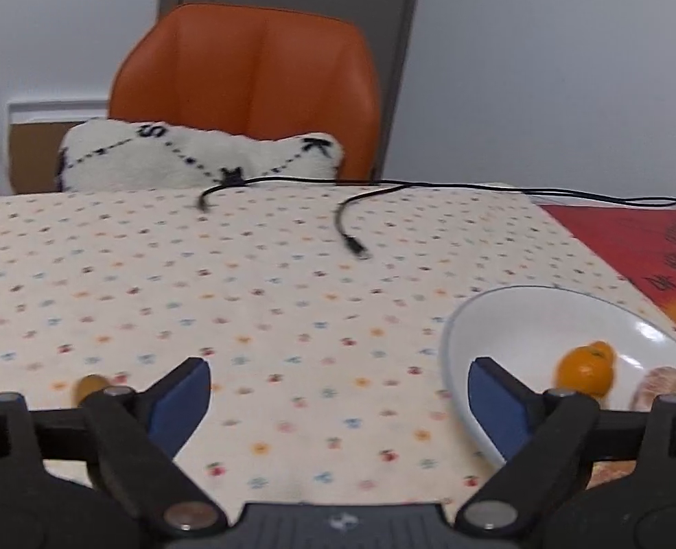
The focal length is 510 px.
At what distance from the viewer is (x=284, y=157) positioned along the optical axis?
79.3 centimetres

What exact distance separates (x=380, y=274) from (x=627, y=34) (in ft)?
3.001

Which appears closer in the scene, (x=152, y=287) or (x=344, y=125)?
(x=152, y=287)

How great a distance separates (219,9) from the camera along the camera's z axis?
837 millimetres

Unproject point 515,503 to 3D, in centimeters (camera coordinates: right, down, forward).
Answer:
(2.5, 3.3, 6.5)

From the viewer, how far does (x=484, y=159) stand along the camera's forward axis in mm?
1389

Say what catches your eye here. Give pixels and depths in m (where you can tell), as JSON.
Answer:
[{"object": "small brownish-green fruit", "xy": [91, 386]}, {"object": "orange chair", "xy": [248, 96], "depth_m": 0.872}, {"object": "table", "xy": [237, 281], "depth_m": 0.368}]

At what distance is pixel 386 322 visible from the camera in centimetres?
35.0

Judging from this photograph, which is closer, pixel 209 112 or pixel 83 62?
pixel 209 112

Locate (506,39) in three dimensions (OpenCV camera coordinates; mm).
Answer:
(462, -640, 1243)

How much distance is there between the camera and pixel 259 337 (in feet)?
1.049

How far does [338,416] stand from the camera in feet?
0.896

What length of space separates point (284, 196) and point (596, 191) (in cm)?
82.8

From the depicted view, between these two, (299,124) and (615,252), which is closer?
(615,252)

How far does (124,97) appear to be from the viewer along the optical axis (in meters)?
0.785

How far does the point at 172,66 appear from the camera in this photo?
2.666 feet

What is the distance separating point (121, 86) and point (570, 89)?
0.974 metres
